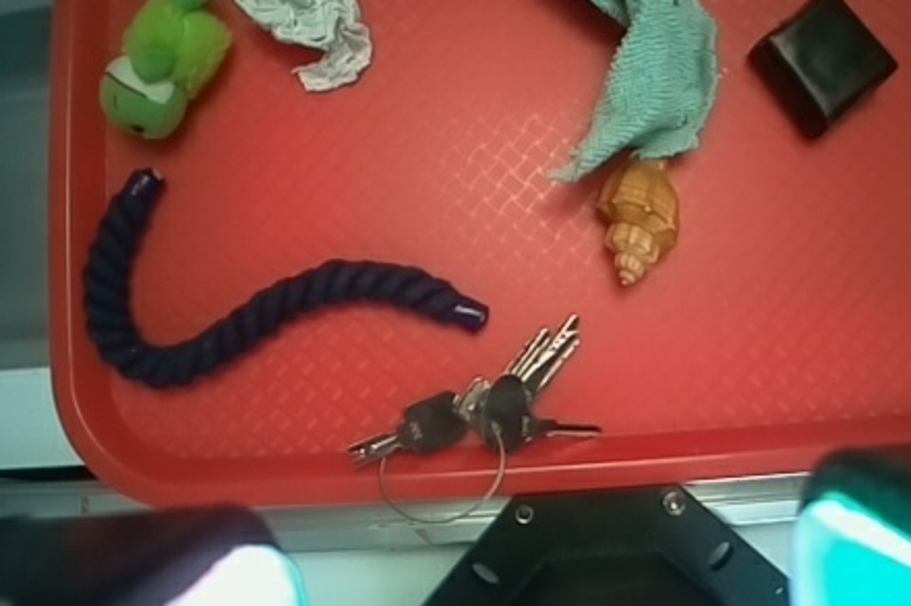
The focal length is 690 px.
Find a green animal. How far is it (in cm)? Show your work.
Location: (177, 42)
Edge pixels: (128, 27), (214, 73)
Size in pixels = √((214 - 128)² + (73 - 27)²) = 98 px
Physical size ≈ 3.6 cm
Distance from the camera = focal length × physical size / size in pixels = 690 × 3.6 / 98 = 25.3 cm
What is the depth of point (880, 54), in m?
0.268
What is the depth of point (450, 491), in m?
0.268
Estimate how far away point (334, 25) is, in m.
0.265
